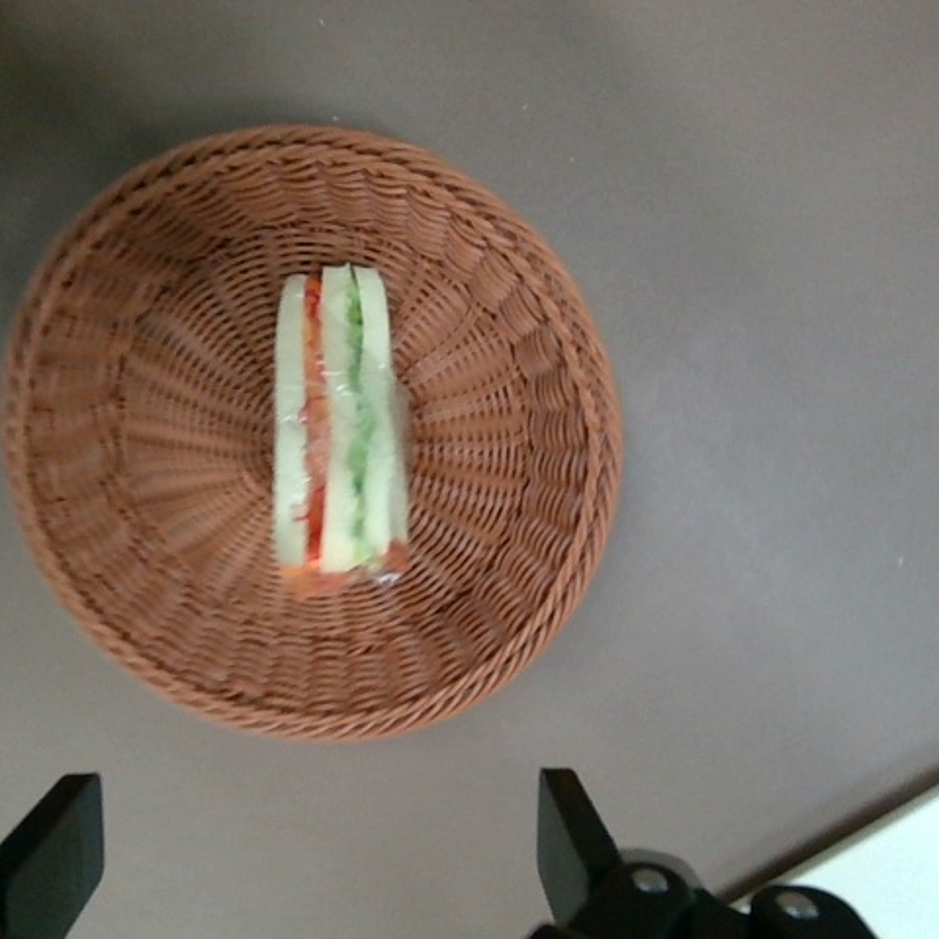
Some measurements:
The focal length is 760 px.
To grasp the sandwich, the gripper must open about 5.2 centimeters.
The real width of the basket is roughly 28.6 centimeters.
Of the two, the basket and the sandwich, the one nearest the camera is the sandwich.
